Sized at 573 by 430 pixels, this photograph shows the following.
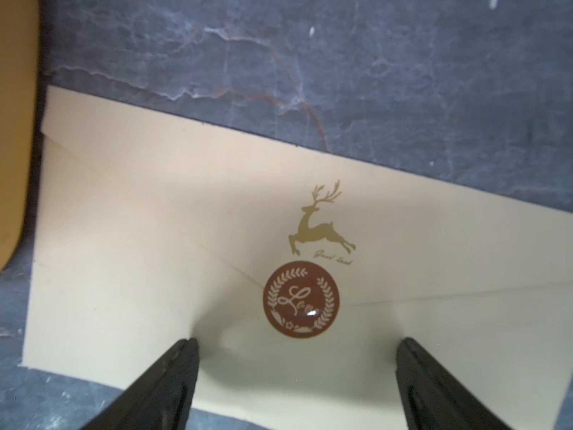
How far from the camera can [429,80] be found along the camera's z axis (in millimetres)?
83

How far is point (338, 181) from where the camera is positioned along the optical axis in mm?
90

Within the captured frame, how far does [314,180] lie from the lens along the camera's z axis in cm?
9.0

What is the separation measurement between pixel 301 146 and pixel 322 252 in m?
0.04

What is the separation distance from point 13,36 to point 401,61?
130 mm

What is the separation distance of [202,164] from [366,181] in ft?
0.20

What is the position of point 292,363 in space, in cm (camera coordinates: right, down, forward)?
(0.3, 5.7, 10.0)

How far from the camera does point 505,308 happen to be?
0.09 metres

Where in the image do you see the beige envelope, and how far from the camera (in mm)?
(144, 242), 99 mm

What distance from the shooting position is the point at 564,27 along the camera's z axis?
7.7 centimetres

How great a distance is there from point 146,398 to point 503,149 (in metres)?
0.14

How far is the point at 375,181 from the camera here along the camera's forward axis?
0.09 meters

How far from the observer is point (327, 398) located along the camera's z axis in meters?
0.10

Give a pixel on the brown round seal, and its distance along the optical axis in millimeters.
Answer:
[301,300], 96 millimeters

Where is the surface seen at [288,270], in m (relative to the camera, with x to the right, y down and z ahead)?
(0.001, 0.020, 0.095)

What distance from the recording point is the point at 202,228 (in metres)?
0.10

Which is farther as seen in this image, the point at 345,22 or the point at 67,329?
the point at 67,329
